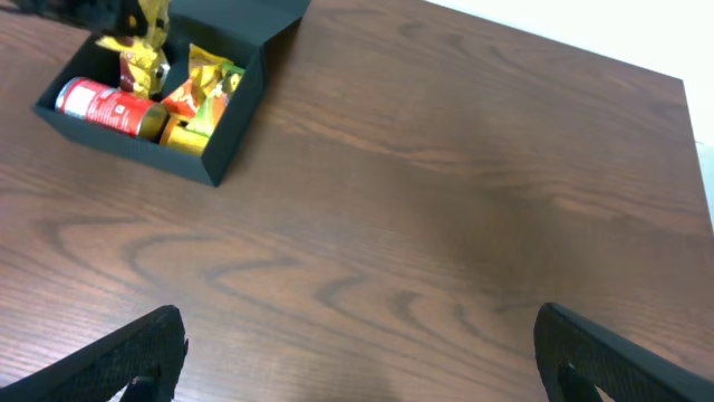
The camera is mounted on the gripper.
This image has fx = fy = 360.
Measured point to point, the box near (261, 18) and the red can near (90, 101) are 29.7cm apart.
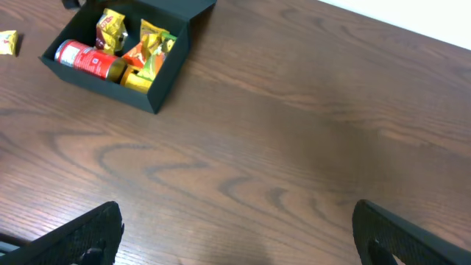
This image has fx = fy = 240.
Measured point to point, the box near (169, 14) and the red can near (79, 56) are 18.2cm apart.
